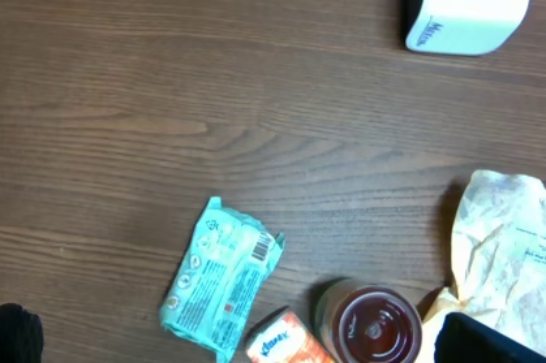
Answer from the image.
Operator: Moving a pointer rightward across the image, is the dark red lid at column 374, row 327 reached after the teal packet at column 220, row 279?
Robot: yes
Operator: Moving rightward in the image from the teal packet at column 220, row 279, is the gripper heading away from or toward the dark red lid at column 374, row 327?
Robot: toward
